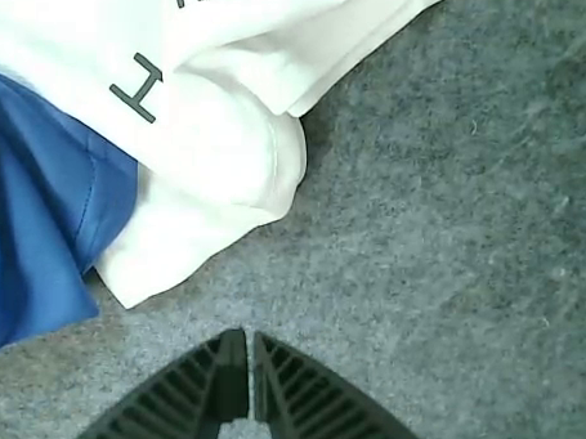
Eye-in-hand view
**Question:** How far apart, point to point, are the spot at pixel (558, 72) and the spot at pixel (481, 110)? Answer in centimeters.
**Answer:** That's roughly 2.9 cm.

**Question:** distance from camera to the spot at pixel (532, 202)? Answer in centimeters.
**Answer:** Maybe 22.4 cm.

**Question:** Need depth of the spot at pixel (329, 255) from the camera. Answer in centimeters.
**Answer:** Depth: 22.9 cm.

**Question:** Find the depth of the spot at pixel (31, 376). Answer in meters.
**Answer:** Roughly 0.241 m from the viewpoint.

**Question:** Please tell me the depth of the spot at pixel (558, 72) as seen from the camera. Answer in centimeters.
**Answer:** 21.5 cm from the camera.

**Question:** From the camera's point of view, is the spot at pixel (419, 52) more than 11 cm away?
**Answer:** yes

